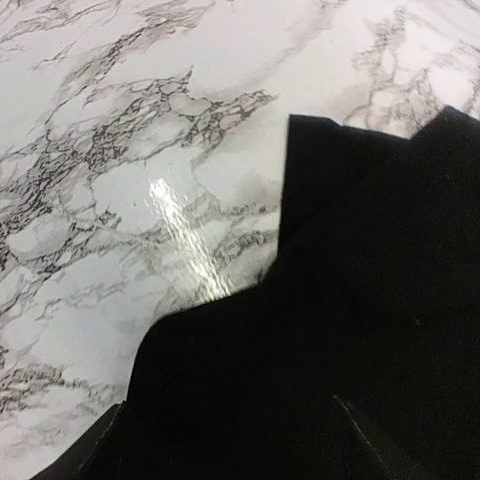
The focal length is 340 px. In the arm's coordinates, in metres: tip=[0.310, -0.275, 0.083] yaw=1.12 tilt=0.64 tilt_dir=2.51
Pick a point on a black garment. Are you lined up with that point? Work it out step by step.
Black garment: at (381, 355)
Where the gripper would land if lowered vertically: (214, 381)
Error right in the image ≈ 0.091 m
Error up in the image ≈ 0.007 m
Image right, in the arm's axes = (cos(yaw), sin(yaw)) = (cos(1.12), sin(1.12)) = (0.436, 0.900)
Image up, in the arm's axes = (-sin(yaw), cos(yaw)) = (-0.900, 0.436)
Move = error right × image right + error up × image up = 0.091 × (0.436, 0.900) + 0.007 × (-0.900, 0.436) = (0.033, 0.085) m
Target = tip + move = (0.310, -0.275) + (0.033, 0.085) = (0.343, -0.190) m
Distance to move = √(0.033² + 0.085²) = 0.091 m
Lined up (within 0.02 m)? 0.091 ≥ 0.02, so no
